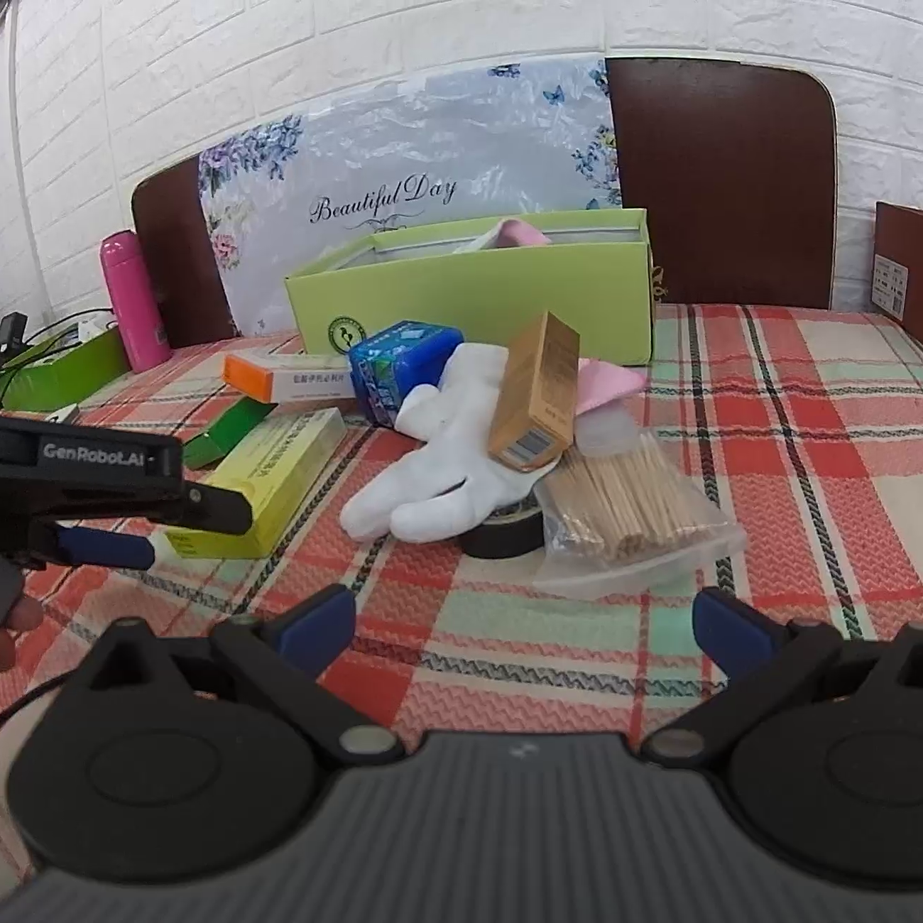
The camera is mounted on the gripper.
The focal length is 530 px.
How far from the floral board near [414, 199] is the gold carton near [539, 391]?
roughly 14.0 inches
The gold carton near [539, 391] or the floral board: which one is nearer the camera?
the gold carton
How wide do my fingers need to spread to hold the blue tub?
roughly 2.8 inches
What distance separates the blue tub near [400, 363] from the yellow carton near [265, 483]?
roughly 4.0 inches
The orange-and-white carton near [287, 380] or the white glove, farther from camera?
the orange-and-white carton
